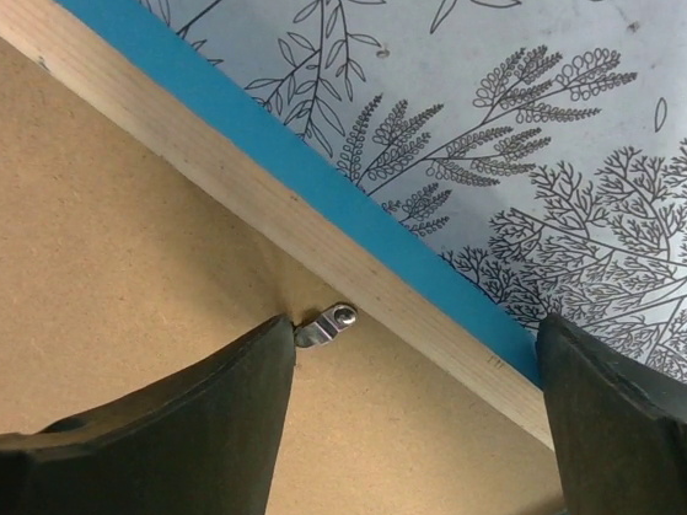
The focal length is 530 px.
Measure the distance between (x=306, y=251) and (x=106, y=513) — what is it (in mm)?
70

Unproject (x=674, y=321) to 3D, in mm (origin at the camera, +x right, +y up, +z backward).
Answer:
(93, -18, -138)

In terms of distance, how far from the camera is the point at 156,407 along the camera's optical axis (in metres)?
0.088

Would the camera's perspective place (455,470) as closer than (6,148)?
No

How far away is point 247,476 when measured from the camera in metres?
0.112

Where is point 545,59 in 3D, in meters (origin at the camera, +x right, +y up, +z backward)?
(0.043, 0.042, -0.108)

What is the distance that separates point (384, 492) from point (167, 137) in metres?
0.145

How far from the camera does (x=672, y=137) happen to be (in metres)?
0.110

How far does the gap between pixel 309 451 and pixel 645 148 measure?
144mm

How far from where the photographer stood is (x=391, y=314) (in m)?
0.131

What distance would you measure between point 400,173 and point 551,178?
0.037 m

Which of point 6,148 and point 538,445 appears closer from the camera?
point 6,148

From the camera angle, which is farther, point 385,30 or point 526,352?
point 526,352

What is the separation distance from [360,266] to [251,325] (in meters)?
0.050

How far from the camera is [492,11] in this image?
10.5 centimetres

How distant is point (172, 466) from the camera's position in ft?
0.265

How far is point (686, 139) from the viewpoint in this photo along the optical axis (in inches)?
4.33

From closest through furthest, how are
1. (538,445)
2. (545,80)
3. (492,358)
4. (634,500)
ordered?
(634,500)
(545,80)
(492,358)
(538,445)

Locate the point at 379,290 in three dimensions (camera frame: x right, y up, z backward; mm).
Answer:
(9, -8, -127)

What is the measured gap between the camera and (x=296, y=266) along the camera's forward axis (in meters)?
0.143

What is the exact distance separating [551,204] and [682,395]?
5.8cm

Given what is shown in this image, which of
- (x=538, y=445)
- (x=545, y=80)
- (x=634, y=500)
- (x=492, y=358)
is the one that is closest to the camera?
(x=634, y=500)

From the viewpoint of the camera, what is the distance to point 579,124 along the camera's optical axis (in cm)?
11.4
